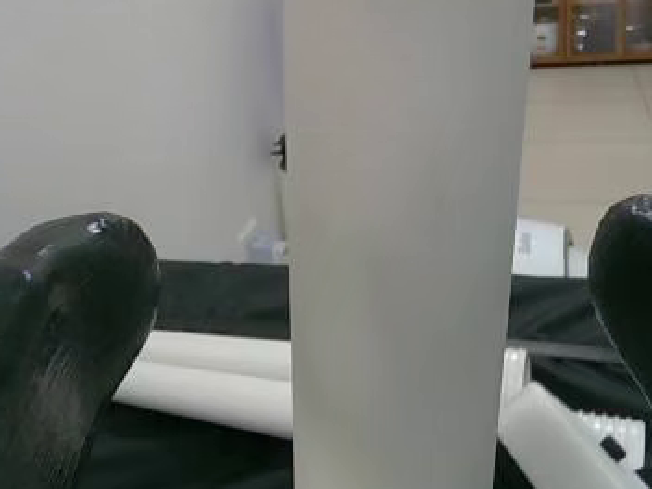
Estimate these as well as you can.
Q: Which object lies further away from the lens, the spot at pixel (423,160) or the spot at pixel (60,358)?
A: spot at pixel (423,160)
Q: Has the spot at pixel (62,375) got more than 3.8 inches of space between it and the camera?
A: no
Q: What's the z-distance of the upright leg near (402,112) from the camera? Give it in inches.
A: 3.7
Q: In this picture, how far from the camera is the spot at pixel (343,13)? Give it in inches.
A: 3.6
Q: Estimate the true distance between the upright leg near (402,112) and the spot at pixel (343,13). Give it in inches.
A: 0.6
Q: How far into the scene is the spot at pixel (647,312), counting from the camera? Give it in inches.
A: 3.6
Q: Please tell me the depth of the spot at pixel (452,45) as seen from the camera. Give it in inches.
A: 3.5
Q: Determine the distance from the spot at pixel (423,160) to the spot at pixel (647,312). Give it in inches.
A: 1.3
